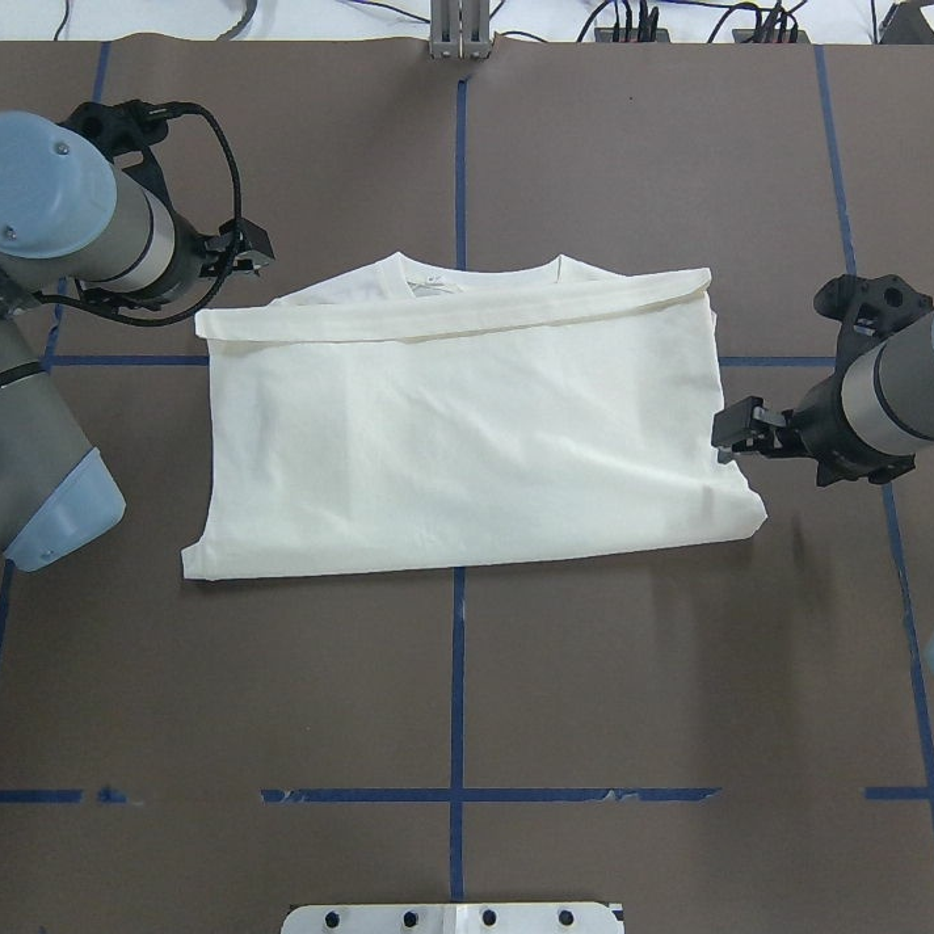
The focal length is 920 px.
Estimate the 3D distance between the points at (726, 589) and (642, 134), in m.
0.505
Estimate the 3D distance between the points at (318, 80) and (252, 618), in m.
0.605
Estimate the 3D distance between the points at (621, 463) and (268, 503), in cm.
32.1
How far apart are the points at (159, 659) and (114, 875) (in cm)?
17.2
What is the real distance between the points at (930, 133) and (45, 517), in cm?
96.0
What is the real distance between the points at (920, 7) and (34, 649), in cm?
121.8
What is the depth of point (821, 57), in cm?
103.7
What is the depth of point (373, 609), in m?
0.814
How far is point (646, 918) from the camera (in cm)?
72.5
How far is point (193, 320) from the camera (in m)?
0.897
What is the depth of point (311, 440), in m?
0.852
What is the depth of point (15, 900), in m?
0.724
